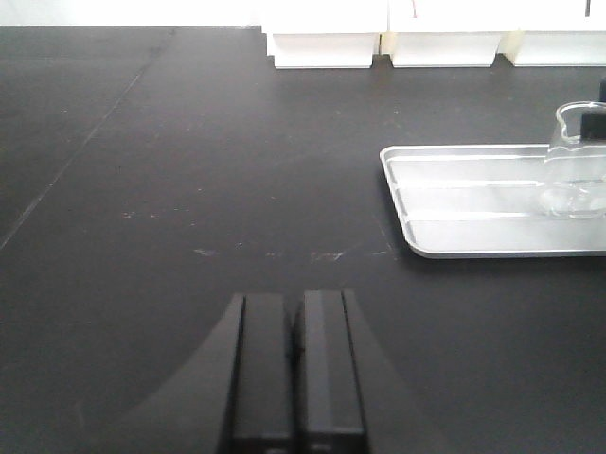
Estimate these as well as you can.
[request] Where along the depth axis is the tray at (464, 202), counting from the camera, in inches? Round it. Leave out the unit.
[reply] 15
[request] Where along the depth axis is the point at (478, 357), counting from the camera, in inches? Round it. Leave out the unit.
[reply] 10
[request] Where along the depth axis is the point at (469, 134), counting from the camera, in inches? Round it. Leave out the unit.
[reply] 18
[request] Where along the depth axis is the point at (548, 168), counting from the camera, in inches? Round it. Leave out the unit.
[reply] 14
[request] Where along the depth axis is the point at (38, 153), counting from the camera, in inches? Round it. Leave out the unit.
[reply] 17
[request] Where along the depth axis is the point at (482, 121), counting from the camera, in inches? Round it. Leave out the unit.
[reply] 19
